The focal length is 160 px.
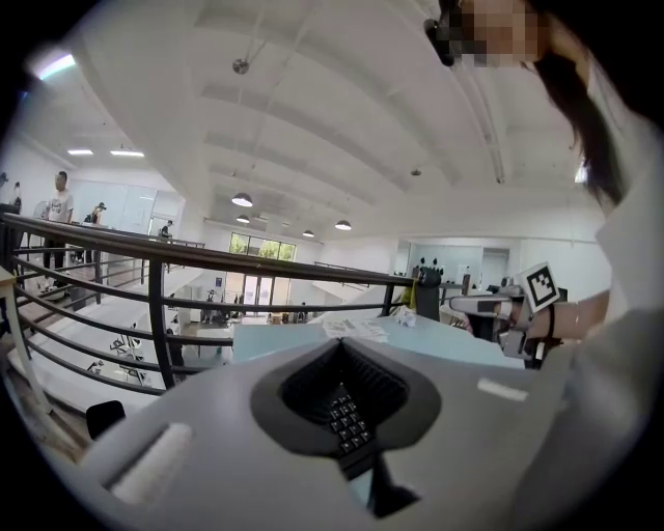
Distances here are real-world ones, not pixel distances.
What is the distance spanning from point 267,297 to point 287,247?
2.45m

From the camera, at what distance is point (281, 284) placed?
22.691 feet

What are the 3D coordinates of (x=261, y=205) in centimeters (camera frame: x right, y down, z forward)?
(-278.6, -221.3, 555.7)

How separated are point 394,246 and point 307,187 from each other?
130.82 inches

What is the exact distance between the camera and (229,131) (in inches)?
94.66

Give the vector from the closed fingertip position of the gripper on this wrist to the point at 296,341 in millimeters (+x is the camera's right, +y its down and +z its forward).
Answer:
(-138, 219, 388)

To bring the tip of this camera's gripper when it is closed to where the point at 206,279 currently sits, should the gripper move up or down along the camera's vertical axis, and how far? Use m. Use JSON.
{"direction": "down", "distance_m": 0.588}

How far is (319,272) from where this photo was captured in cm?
78.1

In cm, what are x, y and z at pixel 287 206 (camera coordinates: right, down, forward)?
(-180.0, -219.3, 579.3)

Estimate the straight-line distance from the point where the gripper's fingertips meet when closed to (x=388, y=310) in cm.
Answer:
116.6

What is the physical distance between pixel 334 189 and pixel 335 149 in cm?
149.1

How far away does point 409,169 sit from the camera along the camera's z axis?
3.15m

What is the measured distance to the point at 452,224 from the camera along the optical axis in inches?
121.64

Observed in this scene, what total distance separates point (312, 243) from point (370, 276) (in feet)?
21.07

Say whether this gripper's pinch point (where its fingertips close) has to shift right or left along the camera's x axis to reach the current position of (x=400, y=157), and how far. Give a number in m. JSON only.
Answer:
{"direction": "right", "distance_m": 1.439}

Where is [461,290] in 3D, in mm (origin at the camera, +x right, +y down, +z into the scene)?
(2575, 570, 2644)

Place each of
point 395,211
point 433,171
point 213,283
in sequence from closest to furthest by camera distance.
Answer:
point 433,171 < point 395,211 < point 213,283

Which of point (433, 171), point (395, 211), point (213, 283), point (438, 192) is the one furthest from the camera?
point (213, 283)

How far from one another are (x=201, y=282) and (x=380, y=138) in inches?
280.28

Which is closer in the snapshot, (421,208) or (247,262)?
(247,262)

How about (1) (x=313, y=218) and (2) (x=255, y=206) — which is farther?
(1) (x=313, y=218)

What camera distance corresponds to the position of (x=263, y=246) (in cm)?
625.3

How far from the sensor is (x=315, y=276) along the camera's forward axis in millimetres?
779

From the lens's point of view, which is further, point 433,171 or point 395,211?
point 395,211

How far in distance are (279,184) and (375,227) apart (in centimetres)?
335.1

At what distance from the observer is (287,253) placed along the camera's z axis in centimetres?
669.7

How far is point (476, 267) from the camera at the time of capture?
11.881 ft
